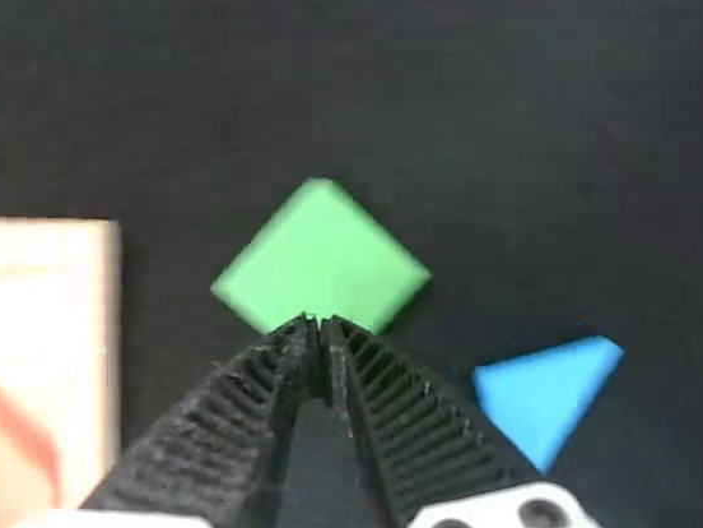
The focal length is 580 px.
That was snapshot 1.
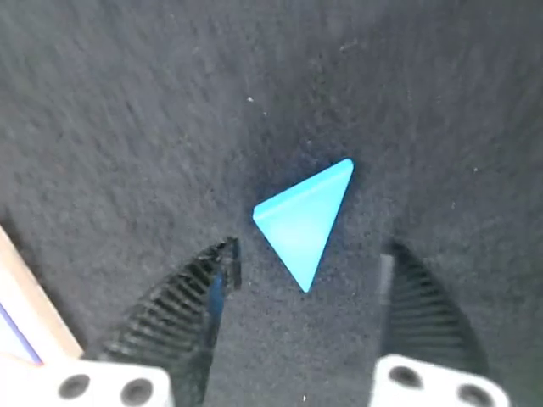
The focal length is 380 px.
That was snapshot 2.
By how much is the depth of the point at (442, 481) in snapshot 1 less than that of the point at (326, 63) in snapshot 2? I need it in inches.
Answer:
0.8 inches.
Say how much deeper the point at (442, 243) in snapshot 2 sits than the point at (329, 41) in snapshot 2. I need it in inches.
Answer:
0.9 inches.
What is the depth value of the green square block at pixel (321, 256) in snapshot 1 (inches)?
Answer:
5.4 inches.
